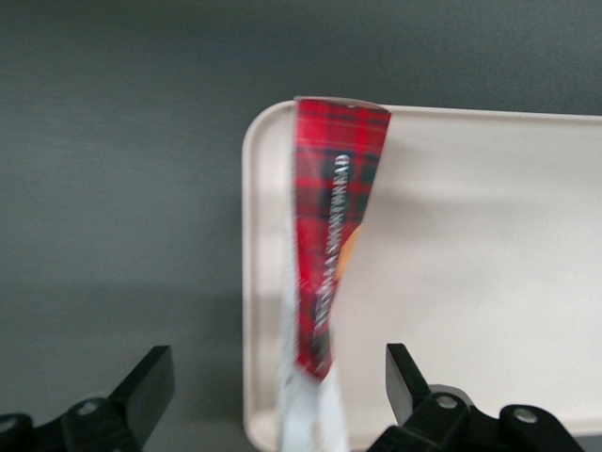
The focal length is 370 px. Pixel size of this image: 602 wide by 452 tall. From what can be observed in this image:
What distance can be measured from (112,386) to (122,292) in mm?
76

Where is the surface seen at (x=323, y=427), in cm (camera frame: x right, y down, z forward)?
(1.0, 10.4, 19.2)

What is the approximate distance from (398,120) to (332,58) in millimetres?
62

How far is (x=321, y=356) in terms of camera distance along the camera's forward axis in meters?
0.177

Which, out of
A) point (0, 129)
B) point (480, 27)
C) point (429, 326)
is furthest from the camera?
point (429, 326)

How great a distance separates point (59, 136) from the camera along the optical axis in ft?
0.779

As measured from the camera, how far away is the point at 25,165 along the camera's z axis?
238 millimetres

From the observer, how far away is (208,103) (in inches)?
9.59

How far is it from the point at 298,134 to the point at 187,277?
158mm

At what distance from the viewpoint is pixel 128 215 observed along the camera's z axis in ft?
0.826

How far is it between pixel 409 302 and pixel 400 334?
28mm

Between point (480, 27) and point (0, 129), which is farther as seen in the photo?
point (480, 27)

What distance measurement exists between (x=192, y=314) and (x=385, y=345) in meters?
0.153

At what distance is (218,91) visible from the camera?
24.3cm

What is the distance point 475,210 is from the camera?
0.919 ft

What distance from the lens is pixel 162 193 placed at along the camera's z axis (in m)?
0.252

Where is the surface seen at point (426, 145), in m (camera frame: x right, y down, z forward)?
(0.090, -0.062, 0.266)

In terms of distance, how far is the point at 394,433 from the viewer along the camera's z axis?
0.084m

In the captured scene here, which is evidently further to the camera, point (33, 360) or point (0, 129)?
point (33, 360)

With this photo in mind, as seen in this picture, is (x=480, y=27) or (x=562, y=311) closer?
(x=480, y=27)

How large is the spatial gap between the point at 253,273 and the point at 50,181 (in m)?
0.150

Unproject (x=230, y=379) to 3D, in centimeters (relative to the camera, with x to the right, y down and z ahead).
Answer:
(-5.7, 11.6, 28.5)

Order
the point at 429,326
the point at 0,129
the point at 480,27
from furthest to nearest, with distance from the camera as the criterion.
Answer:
the point at 429,326 > the point at 480,27 > the point at 0,129
